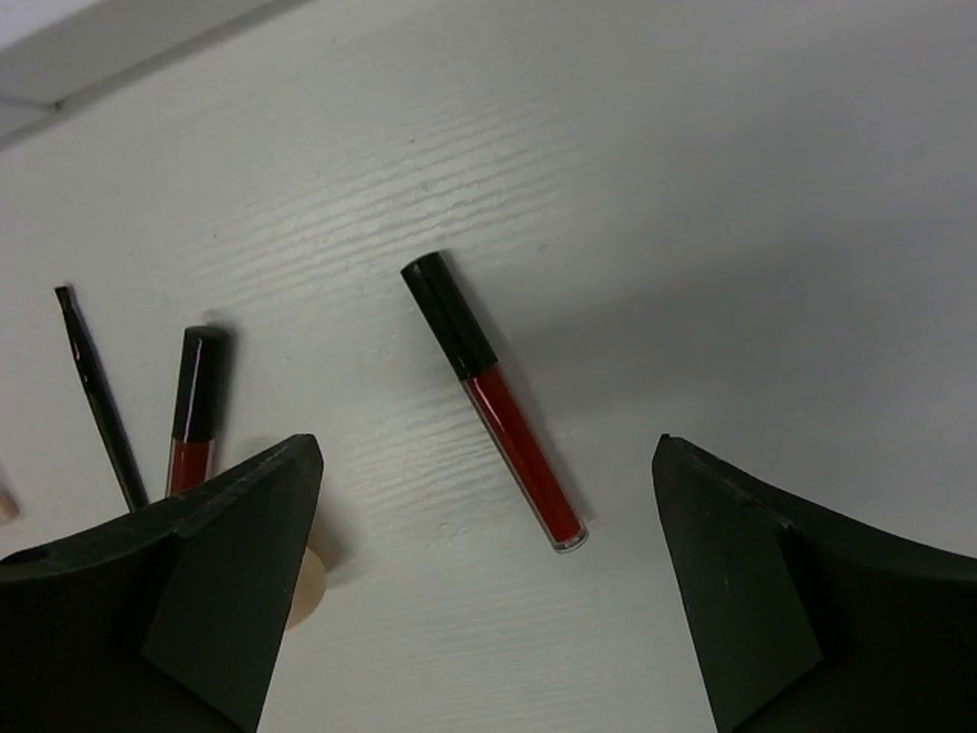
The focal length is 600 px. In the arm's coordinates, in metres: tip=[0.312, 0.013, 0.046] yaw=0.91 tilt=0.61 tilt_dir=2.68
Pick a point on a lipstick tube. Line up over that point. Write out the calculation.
Lipstick tube: at (493, 400)
Going straight down, the gripper lands at: (501, 403)
Gap right in the picture ≈ -0.002 m
Gap up in the picture ≈ 0.001 m
Picture right, in the arm's axes = (cos(yaw), sin(yaw)) = (cos(0.91), sin(0.91)) = (0.614, 0.790)
Picture up, in the arm's axes = (-sin(yaw), cos(yaw)) = (-0.790, 0.614)
Move = gap right × picture right + gap up × picture up = -0.002 × (0.614, 0.790) + 0.001 × (-0.790, 0.614) = (-0.002, -0.001) m
Target = tip + move = (0.312, 0.013) + (-0.002, -0.001) = (0.310, 0.012) m
Length of the move = √((-0.002)² + (-0.001)²) = 0.002 m
Lined up to begin with (within 0.02 m)? 0.002 < 0.02, so yes
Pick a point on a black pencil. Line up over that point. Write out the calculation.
Black pencil: at (95, 382)
Going straight down, the gripper lands at: (501, 403)
Gap right in the picture ≈ -0.145 m
Gap up in the picture ≈ 0.000 m
Picture right, in the arm's axes = (cos(yaw), sin(yaw)) = (cos(0.91), sin(0.91)) = (0.614, 0.790)
Picture up, in the arm's axes = (-sin(yaw), cos(yaw)) = (-0.790, 0.614)
Move = gap right × picture right + gap up × picture up = -0.145 × (0.614, 0.790) + 0.000 × (-0.790, 0.614) = (-0.089, -0.115) m
Target = tip + move = (0.312, 0.013) + (-0.089, -0.115) = (0.223, -0.102) m
Length of the move = √((-0.089)² + (-0.115)²) = 0.145 m
Lined up to begin with (within 0.02 m)? 0.145 ≥ 0.02, so no
